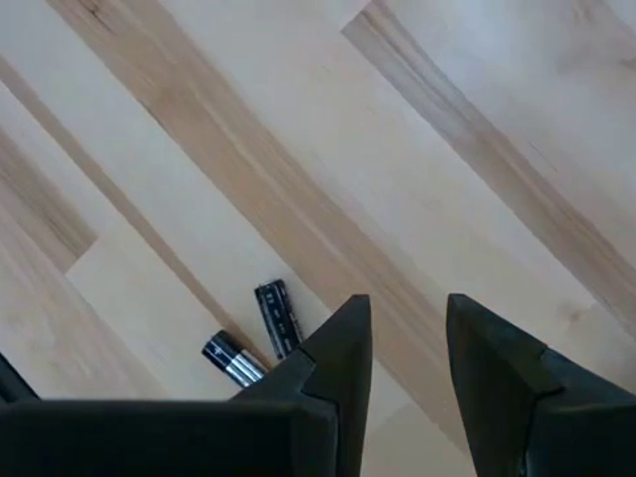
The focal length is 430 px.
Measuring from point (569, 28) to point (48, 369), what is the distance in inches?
11.63

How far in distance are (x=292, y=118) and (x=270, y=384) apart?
156mm

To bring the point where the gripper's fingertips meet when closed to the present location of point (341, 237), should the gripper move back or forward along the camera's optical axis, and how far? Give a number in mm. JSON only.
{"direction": "forward", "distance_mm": 91}

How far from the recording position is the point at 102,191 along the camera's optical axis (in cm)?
22.2

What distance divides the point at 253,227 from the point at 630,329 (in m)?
0.174

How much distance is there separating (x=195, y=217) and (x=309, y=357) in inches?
6.04

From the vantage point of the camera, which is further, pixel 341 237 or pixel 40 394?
pixel 40 394

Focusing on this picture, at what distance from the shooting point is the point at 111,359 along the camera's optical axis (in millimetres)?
226

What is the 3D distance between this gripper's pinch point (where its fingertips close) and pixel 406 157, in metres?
0.102

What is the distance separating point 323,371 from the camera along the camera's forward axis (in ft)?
0.222

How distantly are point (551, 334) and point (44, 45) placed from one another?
276 millimetres

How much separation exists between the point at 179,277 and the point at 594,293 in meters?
0.190

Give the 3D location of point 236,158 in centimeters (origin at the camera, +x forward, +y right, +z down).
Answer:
(20.7, -3.7, -3.7)

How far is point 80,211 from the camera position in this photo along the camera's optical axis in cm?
22.5

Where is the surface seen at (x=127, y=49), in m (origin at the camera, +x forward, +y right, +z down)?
(0.217, -0.090, -0.090)

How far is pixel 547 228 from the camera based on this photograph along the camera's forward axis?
179 millimetres

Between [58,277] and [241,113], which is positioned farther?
[58,277]

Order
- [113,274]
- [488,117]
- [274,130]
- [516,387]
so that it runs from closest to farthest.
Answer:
1. [516,387]
2. [488,117]
3. [274,130]
4. [113,274]

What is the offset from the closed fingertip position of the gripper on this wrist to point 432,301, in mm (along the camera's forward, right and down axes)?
(84, 30, 9)

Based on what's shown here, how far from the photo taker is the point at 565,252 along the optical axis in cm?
17.8

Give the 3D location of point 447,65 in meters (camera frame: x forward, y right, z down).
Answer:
(0.185, 0.057, -0.076)

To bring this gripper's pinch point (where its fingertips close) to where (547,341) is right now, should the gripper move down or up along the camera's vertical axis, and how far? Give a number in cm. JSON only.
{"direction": "down", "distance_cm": 2.6}

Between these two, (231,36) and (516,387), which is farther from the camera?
(231,36)

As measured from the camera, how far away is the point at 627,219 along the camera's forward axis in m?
0.172

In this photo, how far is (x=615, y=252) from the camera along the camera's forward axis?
0.173m

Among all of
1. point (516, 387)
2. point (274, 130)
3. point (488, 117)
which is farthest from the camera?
point (274, 130)

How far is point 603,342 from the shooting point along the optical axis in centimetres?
17.5
